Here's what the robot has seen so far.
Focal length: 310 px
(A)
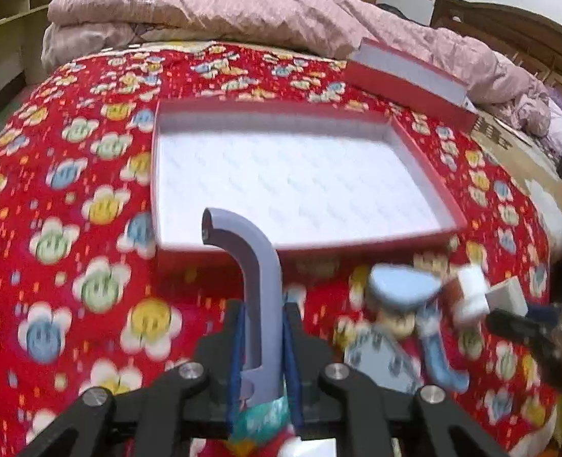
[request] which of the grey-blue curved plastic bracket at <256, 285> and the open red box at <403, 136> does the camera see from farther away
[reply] I think the open red box.
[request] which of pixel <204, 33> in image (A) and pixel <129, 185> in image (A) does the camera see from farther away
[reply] I think pixel <204, 33> in image (A).
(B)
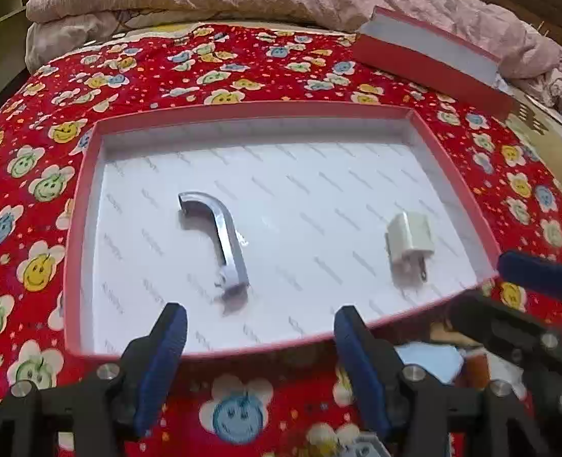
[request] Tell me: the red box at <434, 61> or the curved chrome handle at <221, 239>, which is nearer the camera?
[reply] The curved chrome handle is the nearer one.
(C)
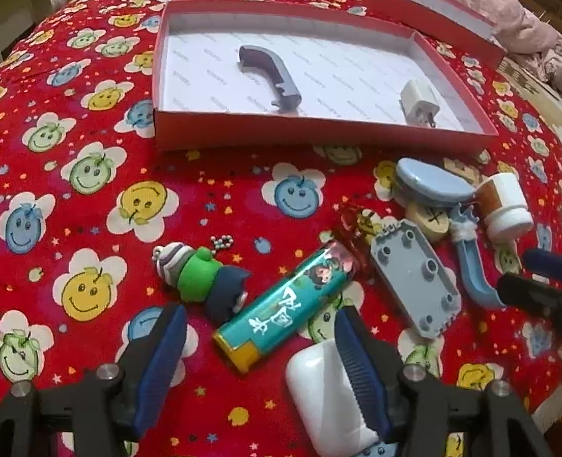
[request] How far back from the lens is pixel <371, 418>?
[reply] Looks like 0.074 m.
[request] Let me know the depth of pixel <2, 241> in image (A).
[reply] It's roughly 0.173 m from the lens.
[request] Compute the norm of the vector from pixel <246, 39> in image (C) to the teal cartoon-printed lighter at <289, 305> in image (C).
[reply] That's roughly 0.245 m.
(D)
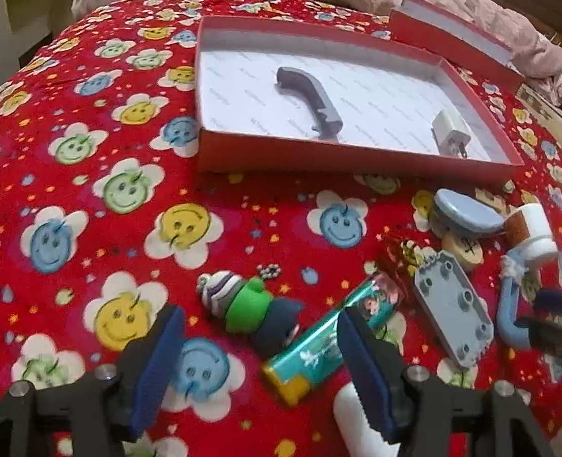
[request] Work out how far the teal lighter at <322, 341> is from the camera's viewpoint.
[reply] Its depth is about 0.132 m.
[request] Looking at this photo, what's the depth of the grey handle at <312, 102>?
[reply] 0.226 m from the camera.
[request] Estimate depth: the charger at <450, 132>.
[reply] The charger at <450, 132> sits about 0.226 m away.
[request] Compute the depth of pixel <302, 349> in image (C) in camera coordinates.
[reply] 0.142 m from the camera.
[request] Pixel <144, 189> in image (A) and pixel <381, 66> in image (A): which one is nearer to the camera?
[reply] Looks like pixel <144, 189> in image (A).
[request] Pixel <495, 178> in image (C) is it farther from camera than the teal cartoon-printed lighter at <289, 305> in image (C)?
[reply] Yes
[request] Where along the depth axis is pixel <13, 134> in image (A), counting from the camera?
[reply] Roughly 0.264 m.
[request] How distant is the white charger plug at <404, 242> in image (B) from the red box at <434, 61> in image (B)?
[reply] approx 0.356 m
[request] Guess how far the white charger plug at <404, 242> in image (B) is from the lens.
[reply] About 0.192 m from the camera.
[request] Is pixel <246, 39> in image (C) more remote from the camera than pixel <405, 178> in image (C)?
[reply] Yes
